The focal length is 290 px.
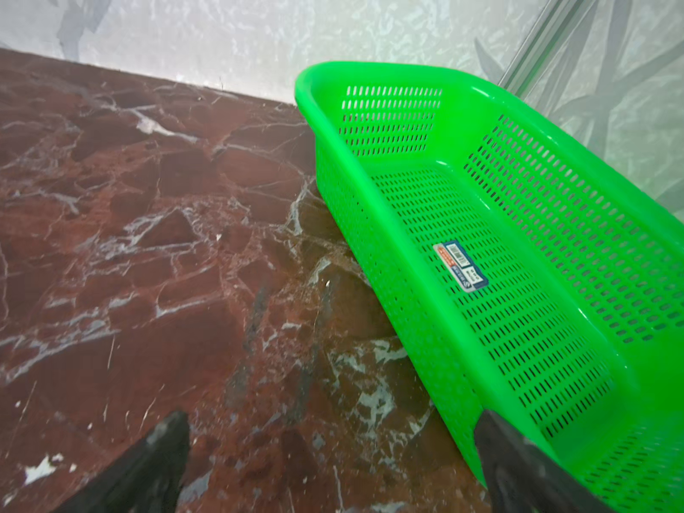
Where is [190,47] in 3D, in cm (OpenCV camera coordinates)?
(-20.1, -26.0, 37.5)

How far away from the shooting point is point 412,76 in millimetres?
311

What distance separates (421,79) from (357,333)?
0.862 ft

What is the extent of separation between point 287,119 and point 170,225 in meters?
0.214

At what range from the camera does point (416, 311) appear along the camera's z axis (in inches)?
7.16

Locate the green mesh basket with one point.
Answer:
(373, 71)

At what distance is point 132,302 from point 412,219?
0.858 ft

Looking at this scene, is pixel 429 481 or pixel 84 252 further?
pixel 84 252

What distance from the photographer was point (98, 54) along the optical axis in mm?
366

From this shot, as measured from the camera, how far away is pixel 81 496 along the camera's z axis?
0.197 feet

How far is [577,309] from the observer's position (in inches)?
11.58

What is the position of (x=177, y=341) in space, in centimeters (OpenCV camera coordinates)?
(-11.2, 5.4, 19.0)

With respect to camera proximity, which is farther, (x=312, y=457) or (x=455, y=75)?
(x=455, y=75)

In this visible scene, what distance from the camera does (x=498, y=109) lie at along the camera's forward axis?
1.110 ft

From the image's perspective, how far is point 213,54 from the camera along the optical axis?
384mm

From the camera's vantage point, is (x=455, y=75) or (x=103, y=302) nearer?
(x=103, y=302)

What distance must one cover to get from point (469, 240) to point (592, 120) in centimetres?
20.7

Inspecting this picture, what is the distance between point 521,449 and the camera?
76mm
